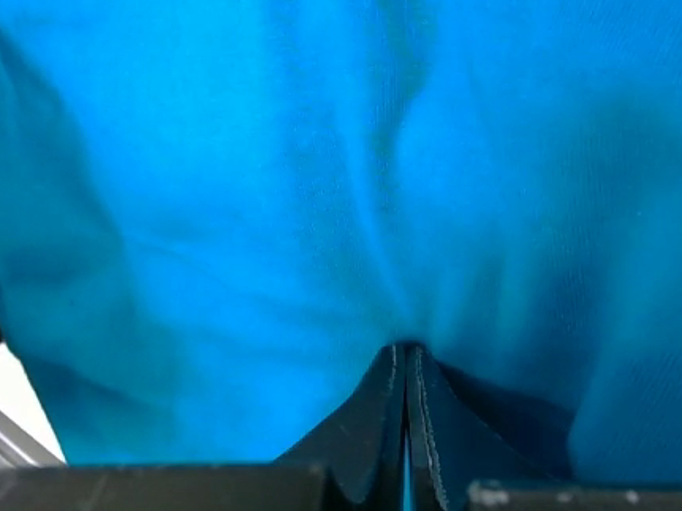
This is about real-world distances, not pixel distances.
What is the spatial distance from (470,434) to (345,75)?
76 mm

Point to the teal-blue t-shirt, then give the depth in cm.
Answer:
[416, 103], 12.3 cm

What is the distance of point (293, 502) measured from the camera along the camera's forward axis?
3.3 centimetres

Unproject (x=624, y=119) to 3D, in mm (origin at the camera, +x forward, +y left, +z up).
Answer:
(100, -47, 23)

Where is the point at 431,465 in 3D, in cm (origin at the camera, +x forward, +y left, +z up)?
(7.7, -1.1, -2.7)

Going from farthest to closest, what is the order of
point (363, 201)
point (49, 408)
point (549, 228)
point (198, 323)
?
1. point (49, 408)
2. point (198, 323)
3. point (363, 201)
4. point (549, 228)

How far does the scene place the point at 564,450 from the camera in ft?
0.41

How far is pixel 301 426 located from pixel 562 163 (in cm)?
9.8

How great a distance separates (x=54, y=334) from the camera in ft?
0.68

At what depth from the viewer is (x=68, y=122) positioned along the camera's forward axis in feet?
0.59

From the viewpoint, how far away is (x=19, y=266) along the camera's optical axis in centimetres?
20.6

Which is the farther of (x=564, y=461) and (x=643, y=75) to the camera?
(x=564, y=461)

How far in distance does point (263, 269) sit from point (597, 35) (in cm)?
9.0

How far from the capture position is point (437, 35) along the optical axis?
11.6cm

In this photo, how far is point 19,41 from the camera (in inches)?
7.16

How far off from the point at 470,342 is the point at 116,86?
0.11 metres

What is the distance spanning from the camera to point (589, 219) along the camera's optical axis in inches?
4.32

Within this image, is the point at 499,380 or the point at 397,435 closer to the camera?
the point at 397,435
